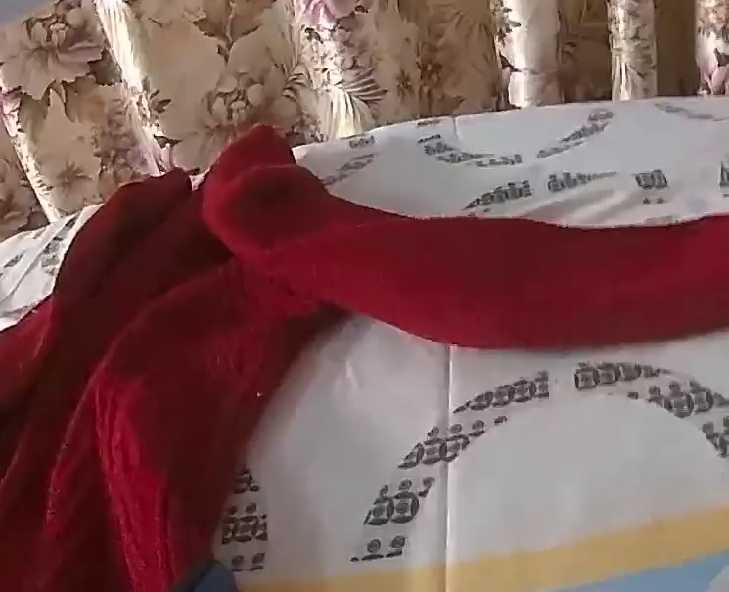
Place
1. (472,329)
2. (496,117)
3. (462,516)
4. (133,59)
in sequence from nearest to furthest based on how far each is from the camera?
(462,516) < (472,329) < (496,117) < (133,59)

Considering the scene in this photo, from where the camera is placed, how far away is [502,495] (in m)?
0.22

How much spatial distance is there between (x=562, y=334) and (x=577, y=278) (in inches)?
1.14

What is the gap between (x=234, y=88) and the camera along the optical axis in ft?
2.37

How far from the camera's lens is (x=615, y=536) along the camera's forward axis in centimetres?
18.8

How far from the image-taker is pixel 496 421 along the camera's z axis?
0.25m

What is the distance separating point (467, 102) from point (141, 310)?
21.68 inches

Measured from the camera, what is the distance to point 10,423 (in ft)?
0.96

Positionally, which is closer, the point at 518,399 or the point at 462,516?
the point at 462,516

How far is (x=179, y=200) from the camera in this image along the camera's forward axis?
41.7 cm

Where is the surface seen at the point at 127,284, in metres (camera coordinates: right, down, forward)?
(-0.149, -0.012, 0.360)

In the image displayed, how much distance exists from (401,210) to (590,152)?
0.15m

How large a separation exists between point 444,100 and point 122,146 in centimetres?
46.7

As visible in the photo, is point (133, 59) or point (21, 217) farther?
point (21, 217)

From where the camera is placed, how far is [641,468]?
8.17 inches

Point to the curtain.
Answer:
[478,11]

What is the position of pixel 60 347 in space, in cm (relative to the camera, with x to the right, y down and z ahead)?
(-17.9, 2.3, 32.1)

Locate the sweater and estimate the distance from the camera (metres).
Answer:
(86, 451), 0.266 metres

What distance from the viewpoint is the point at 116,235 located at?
38.1cm
